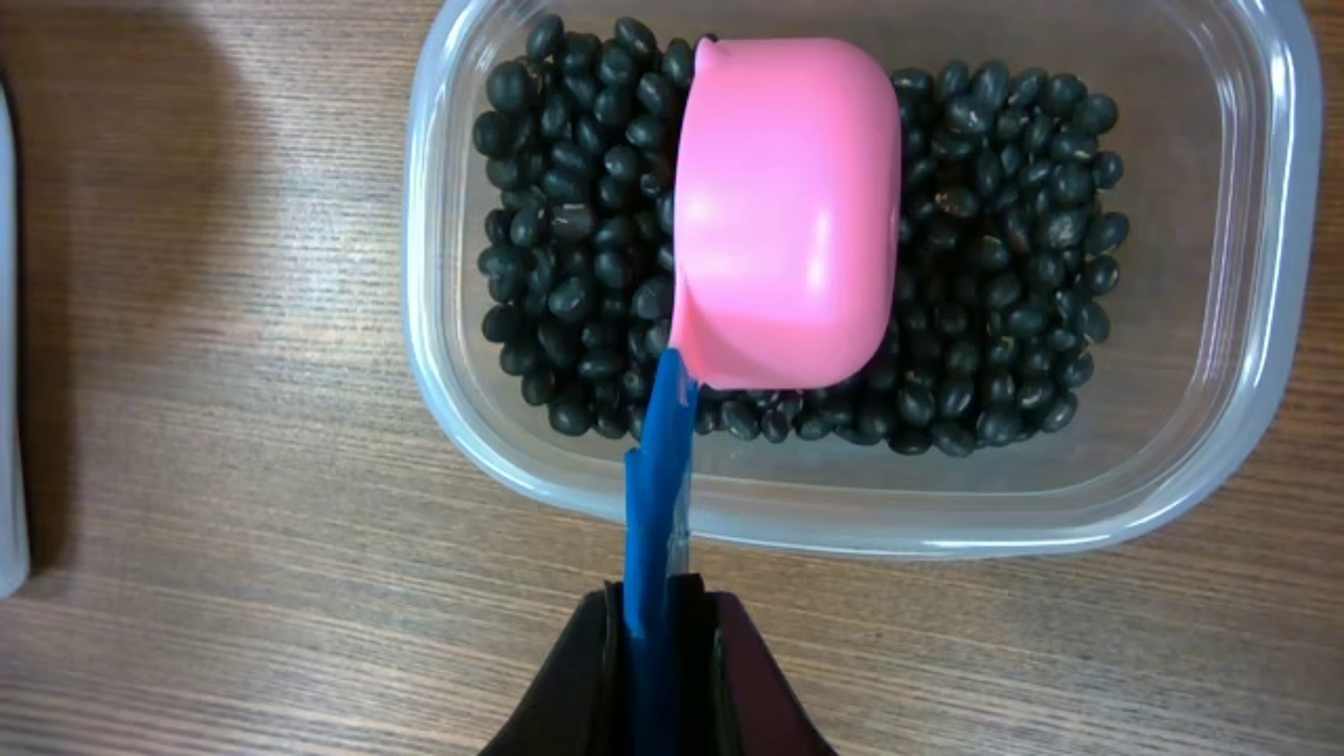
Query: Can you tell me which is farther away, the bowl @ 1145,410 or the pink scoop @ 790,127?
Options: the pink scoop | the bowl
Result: the bowl
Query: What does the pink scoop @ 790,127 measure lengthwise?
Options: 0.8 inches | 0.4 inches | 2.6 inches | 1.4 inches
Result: 2.6 inches
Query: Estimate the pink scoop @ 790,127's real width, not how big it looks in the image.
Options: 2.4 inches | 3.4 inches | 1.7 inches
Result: 1.7 inches
